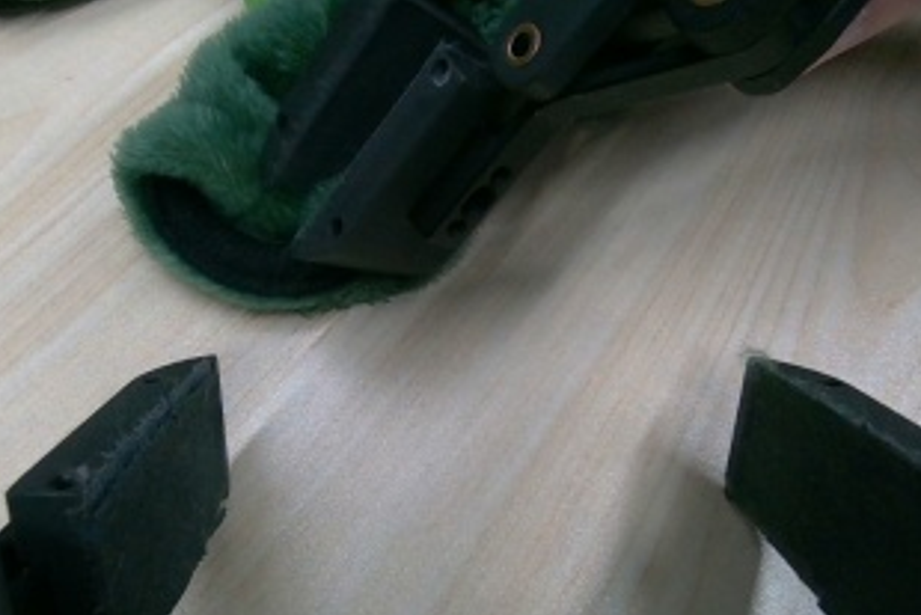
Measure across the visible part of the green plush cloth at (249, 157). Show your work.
Actual span ≈ 4.9 cm
Opposite edges: (216, 36), (291, 311)
Span in the image = √((291 - 216)² + (311 - 36)²) = 285 px
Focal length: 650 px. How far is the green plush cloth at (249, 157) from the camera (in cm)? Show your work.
Depth = focal length · actual span / span in the image = 650 · 4.9 / 285 = 11.2 cm
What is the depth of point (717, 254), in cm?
12.4
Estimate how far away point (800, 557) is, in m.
0.077
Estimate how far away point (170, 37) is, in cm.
15.5
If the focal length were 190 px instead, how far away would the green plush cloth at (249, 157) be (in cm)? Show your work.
Depth = focal length · actual span / span in the image = 190 · 4.9 / 285 = 3.3 cm
